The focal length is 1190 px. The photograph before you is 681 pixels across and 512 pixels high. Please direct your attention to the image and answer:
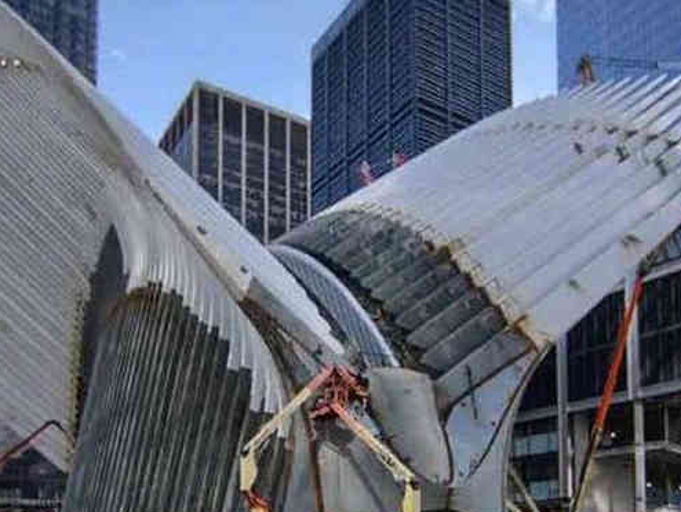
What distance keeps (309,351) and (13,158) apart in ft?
70.0

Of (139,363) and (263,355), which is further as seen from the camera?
(139,363)

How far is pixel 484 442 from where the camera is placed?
5108cm

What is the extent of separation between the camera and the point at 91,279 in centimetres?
6850

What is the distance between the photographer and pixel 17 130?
57.2 meters

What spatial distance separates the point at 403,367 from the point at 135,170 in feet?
48.8

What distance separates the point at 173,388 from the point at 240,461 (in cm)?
1119

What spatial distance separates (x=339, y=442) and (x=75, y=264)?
26415 mm

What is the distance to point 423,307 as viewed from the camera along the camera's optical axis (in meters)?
55.5

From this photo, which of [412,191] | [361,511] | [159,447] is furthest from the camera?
[412,191]

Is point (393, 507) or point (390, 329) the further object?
point (390, 329)

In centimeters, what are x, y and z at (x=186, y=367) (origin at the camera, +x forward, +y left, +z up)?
(5423, 702, -510)

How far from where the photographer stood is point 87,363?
74264mm

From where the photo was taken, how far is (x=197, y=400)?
52.8 meters

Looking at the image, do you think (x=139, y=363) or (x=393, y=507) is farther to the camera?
(x=139, y=363)

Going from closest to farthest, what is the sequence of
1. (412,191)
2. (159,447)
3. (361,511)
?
(361,511) → (159,447) → (412,191)

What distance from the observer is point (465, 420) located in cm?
5146

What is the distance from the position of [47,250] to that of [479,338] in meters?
26.1

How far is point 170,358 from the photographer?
5635 cm

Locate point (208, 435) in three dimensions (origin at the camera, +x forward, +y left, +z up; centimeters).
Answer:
(5132, 569, -775)

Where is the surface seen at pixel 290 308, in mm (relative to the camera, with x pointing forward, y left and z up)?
(46940, 1982, -2064)

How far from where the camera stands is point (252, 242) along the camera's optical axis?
182 feet

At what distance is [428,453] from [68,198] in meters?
24.5
